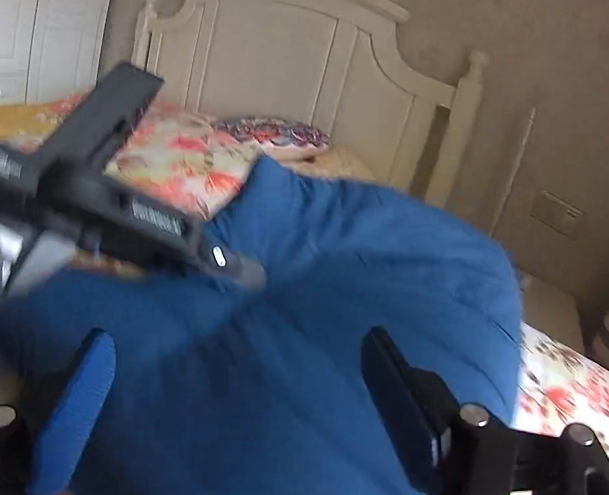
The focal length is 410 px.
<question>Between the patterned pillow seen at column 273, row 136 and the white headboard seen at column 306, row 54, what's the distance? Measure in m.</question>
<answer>0.43m</answer>
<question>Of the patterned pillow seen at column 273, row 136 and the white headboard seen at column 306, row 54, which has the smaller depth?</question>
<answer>The patterned pillow</answer>
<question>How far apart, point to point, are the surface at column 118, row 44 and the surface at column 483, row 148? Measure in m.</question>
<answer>1.81m</answer>
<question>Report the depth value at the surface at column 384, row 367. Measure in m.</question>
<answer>0.10m</answer>
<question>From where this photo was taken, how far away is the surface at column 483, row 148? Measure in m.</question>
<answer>1.09m</answer>
